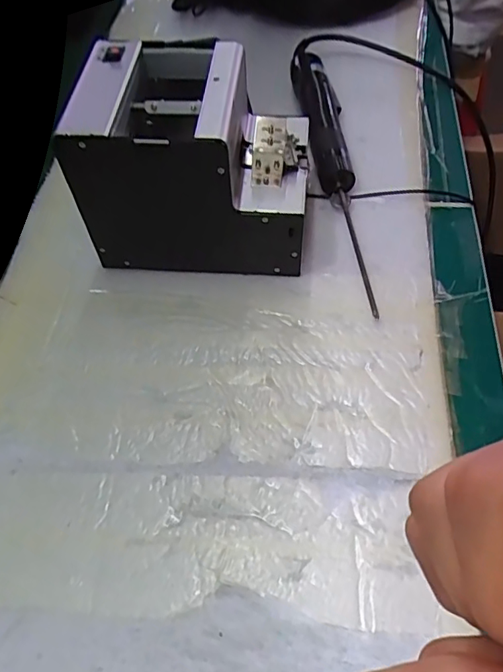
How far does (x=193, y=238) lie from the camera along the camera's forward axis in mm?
434

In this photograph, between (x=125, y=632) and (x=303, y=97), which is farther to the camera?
(x=303, y=97)

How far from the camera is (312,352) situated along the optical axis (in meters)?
0.415

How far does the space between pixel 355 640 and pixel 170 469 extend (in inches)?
6.30

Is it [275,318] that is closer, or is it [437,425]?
[437,425]

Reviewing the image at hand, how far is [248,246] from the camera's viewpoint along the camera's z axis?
43.4cm

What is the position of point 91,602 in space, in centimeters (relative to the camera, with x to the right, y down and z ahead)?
(-10.0, 16.7, 32.5)

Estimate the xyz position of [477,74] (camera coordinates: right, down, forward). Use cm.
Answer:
(53.7, -62.0, 122.9)

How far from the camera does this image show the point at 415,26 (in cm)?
65.7

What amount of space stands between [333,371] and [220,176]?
0.558 feet

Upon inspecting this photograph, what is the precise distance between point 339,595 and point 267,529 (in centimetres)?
5.9

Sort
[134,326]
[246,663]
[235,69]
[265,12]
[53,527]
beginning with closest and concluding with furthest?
[246,663]
[53,527]
[235,69]
[134,326]
[265,12]

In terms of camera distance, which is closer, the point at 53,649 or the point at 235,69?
the point at 53,649

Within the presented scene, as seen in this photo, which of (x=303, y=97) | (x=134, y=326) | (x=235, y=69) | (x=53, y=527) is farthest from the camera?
(x=303, y=97)

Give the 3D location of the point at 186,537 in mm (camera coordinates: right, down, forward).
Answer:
(-43, 134, 344)

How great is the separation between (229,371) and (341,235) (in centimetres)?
16.8

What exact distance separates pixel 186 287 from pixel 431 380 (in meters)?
0.217

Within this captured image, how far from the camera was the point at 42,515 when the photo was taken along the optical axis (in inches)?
14.05

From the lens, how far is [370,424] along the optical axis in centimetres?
38.0

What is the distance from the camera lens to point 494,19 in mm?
1099

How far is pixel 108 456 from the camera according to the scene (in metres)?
0.378

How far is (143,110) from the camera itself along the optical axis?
398mm

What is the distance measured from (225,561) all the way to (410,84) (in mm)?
550
